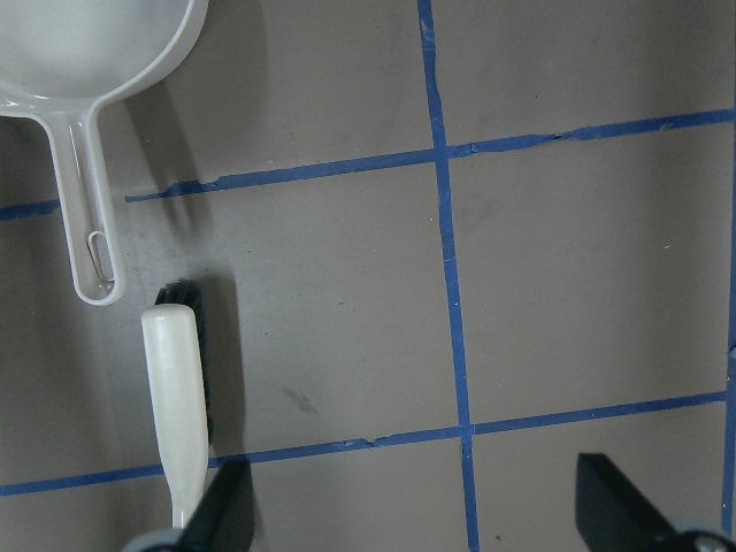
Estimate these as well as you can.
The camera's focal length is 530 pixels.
In this image, the depth of the surface at [16, 78] is roughly 400 mm.
The nearer to the camera, of the surface at [286, 31] and the surface at [551, 510], is the surface at [286, 31].
The camera sees the surface at [683, 472] at a depth of 486 mm.
The distance between the lens and the surface at [190, 514] is 414 mm.
The distance from the camera to the surface at [240, 386] is 459 mm.
The range from the camera to the surface at [209, 313] is 444 mm.
